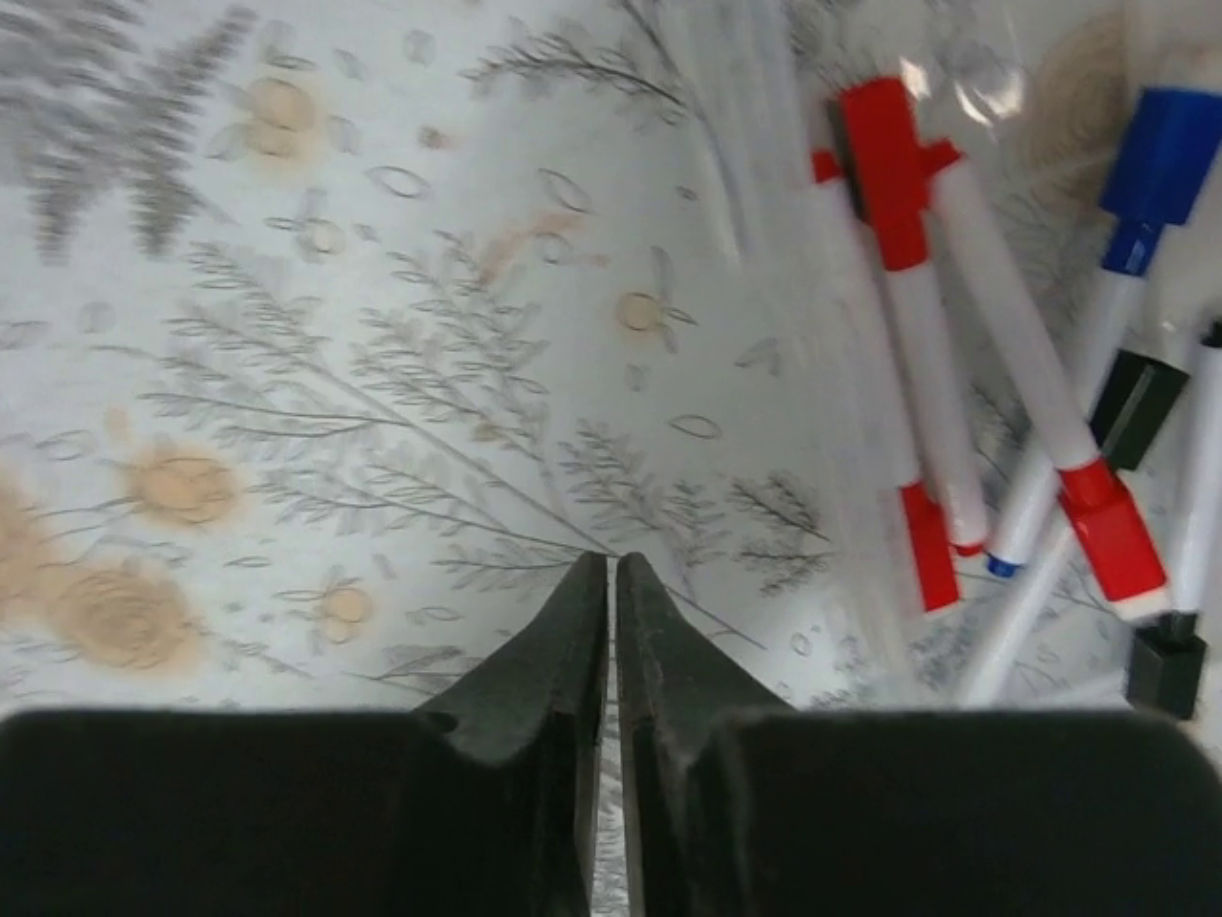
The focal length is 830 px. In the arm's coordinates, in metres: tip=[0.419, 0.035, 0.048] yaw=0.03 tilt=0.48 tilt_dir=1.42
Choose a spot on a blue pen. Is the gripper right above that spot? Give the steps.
Blue pen: at (1182, 115)
Going straight down, the gripper lands at: (594, 474)
Error right in the image ≈ 0.107 m
Error up in the image ≈ 0.076 m
Image right, in the arm's axes = (cos(yaw), sin(yaw)) = (cos(0.03), sin(0.03)) = (1.000, 0.030)
Image up, in the arm's axes = (-sin(yaw), cos(yaw)) = (-0.030, 1.000)
Move = error right × image right + error up × image up = 0.107 × (1.000, 0.030) + 0.076 × (-0.030, 1.000) = (0.105, 0.079) m
New position = tip + move = (0.419, 0.035) + (0.105, 0.079) = (0.524, 0.114) m
Length of the move = √(0.105² + 0.079²) = 0.131 m
Lined up (within 0.02 m)? 0.131 ≥ 0.02, so no
